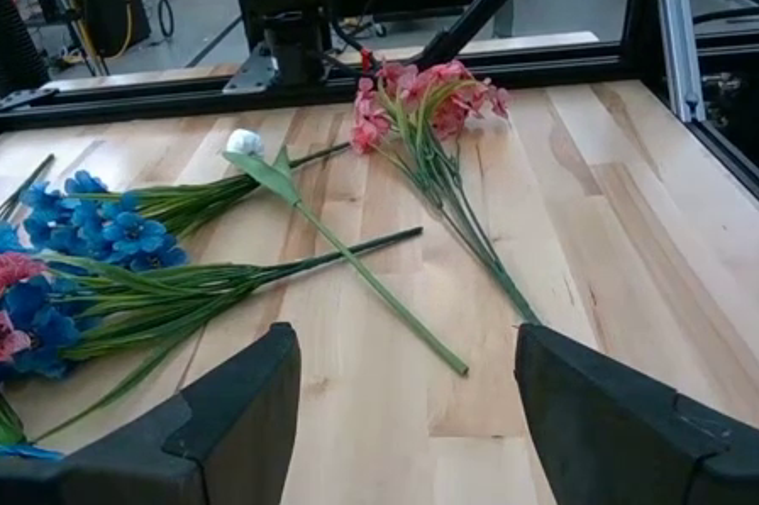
Question: For alignment with the gripper, which side of the frame should the white flower at (244, 141) be shifted toward?
Answer: right

Question: Is the Euclidean distance from the gripper fingertips to the stem at (414, 322) greater than 9 cm?
Answer: yes

Question: Looking at the stem at (414, 322), would the white flower at (244, 141) have to come closer to the camera or go farther from it to end up there?
Answer: closer

Question: For the stem at (414, 322) to reach the white flower at (244, 141), which vertical direction in the image does it need to move?
Answer: up

